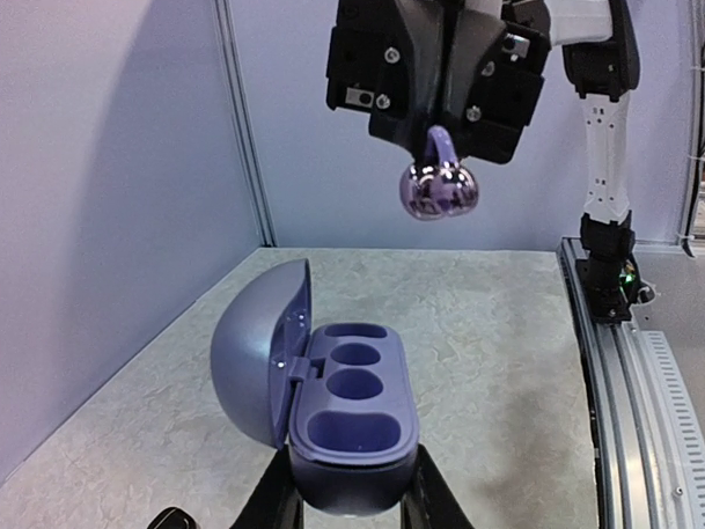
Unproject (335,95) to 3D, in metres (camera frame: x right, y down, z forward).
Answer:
(-0.009, -0.084, 0.185)

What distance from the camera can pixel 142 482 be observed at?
0.376m

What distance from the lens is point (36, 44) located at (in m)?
0.400

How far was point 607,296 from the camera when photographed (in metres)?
0.545

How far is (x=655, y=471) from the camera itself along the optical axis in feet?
0.929

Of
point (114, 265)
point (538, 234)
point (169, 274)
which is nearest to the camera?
point (114, 265)

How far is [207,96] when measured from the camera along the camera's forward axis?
0.795 m

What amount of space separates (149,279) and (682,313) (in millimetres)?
940

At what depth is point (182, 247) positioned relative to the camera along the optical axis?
755 mm

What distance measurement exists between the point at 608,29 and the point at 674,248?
0.571 meters

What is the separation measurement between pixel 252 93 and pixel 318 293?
523mm

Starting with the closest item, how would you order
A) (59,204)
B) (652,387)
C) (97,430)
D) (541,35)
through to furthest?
(541,35)
(652,387)
(97,430)
(59,204)

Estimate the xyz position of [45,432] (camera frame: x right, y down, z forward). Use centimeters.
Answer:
(-47.8, 26.4, 44.8)

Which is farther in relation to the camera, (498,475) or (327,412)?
(498,475)

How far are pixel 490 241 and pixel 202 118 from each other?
0.697 meters

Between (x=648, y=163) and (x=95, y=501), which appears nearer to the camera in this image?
(x=95, y=501)

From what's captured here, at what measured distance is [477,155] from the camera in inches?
7.09

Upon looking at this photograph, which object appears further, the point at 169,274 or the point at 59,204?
the point at 169,274

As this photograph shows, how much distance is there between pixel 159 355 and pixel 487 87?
2.120 feet

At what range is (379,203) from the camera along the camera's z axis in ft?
2.949

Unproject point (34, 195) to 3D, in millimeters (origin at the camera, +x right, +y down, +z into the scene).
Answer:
(-470, -101, 444)

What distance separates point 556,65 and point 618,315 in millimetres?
477

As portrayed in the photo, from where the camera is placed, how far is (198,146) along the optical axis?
785 millimetres
